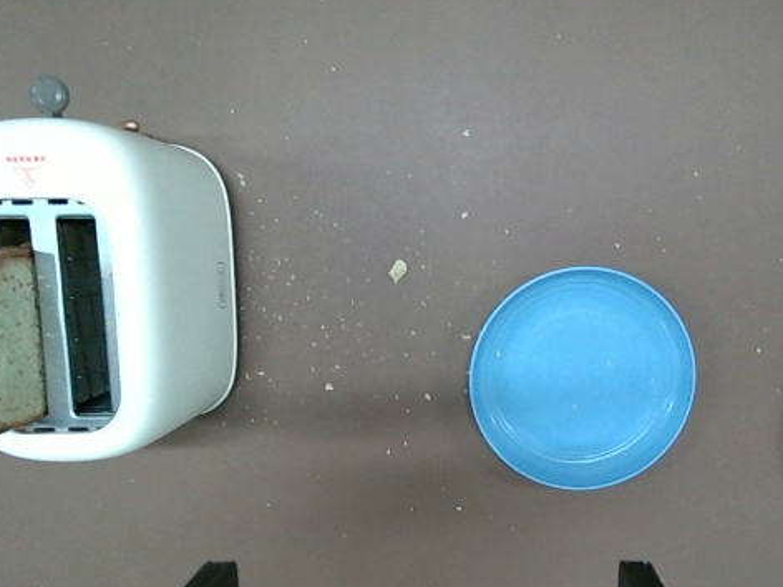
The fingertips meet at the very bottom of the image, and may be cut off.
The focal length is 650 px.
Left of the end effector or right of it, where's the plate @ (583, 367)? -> right
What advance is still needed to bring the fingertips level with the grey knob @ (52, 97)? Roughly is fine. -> 26 cm
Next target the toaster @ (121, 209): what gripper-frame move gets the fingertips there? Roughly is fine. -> left by 21 cm; up by 12 cm; forward by 25 cm
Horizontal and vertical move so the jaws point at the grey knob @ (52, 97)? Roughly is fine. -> left by 26 cm; up by 19 cm
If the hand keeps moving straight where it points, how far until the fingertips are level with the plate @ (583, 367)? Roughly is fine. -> 41 cm
